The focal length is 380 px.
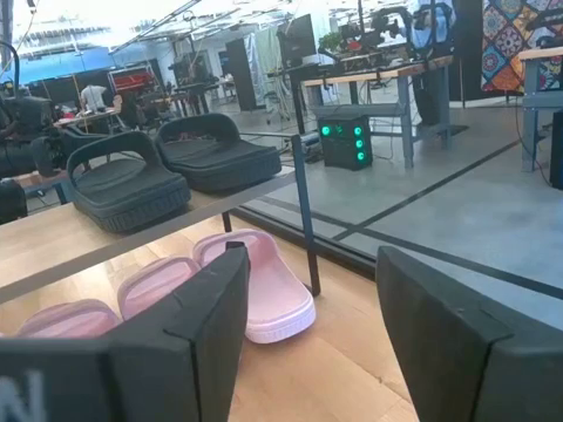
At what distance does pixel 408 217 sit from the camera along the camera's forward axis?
8.329 ft

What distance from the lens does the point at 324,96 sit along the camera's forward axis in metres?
4.423

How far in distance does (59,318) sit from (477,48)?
642.2 cm

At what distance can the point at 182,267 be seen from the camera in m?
0.446

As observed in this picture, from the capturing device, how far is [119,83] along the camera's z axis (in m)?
4.477

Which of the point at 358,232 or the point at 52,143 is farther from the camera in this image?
the point at 358,232

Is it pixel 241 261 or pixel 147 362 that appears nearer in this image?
pixel 147 362

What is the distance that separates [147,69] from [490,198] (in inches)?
156.54

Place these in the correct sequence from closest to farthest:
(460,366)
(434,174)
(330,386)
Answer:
(460,366) < (330,386) < (434,174)

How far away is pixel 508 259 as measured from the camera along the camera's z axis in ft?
6.196

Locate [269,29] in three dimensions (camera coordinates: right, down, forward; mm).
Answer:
(-142, -2073, 4318)

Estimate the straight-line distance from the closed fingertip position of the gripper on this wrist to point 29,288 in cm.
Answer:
24.0

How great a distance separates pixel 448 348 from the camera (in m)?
0.071

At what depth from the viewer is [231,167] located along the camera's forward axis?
0.333m

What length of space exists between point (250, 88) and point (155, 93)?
46.62 inches

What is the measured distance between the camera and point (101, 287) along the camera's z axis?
0.533 metres

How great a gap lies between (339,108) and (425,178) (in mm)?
1155

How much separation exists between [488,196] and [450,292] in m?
2.883

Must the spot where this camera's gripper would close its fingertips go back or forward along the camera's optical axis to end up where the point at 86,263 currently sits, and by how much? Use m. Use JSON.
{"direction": "forward", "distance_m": 0.170}

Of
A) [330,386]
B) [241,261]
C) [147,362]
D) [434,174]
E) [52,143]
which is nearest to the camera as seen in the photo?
[147,362]

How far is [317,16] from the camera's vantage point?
3.738 meters

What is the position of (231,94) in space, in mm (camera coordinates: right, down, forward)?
(-621, -1452, 4707)

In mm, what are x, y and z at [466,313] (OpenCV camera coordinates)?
(34, 19, 70)

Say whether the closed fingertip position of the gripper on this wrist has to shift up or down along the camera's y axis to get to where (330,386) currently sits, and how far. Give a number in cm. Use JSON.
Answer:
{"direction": "down", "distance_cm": 12.2}

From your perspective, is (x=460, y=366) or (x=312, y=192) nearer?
(x=460, y=366)

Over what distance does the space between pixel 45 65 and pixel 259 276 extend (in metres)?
4.713

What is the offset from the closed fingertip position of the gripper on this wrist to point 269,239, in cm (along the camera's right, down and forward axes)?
(-2.4, 1.6, 35.3)
